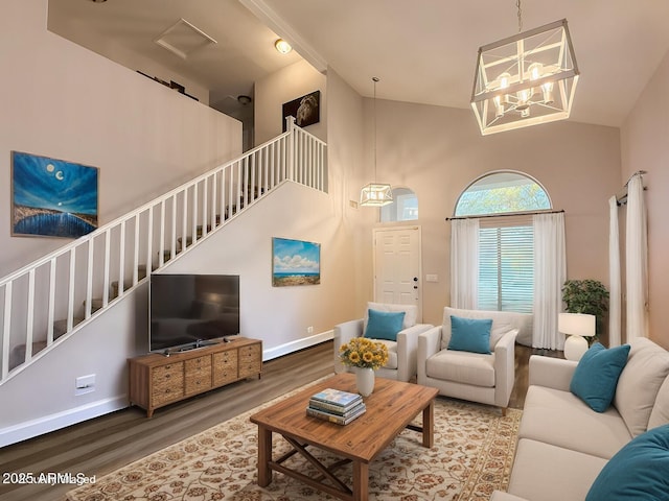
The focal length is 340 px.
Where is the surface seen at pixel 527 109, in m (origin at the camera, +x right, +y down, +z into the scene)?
(1.24, -0.91, 2.21)

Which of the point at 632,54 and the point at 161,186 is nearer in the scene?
the point at 632,54

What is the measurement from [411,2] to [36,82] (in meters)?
4.04

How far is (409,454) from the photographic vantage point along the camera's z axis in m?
2.58

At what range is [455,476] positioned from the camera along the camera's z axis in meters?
2.30

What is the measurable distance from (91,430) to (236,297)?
187 centimetres

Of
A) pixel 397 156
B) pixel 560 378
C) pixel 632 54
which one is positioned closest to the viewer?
pixel 560 378

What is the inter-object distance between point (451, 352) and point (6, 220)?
187 inches

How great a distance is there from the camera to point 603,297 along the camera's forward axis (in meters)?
5.05

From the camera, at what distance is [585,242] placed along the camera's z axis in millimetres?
5395

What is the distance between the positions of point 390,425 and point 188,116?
5.10 meters

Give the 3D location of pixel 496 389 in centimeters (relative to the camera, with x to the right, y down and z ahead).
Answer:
(151, 131, 322)

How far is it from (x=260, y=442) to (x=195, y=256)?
2.54 m

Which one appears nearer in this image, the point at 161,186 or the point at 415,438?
the point at 415,438

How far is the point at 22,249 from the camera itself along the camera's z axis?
3.55 metres

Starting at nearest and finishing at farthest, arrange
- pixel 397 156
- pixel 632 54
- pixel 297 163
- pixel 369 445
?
1. pixel 369 445
2. pixel 632 54
3. pixel 297 163
4. pixel 397 156

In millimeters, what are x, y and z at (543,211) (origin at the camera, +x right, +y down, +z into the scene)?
(3451, -649, 5691)

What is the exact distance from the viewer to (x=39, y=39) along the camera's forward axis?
353 cm

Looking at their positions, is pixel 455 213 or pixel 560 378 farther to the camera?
pixel 455 213

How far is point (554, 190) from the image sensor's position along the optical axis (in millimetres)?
5637

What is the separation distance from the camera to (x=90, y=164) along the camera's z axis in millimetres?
4113

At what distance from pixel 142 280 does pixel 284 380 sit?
1991 millimetres

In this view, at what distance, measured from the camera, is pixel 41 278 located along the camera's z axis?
3.56 m
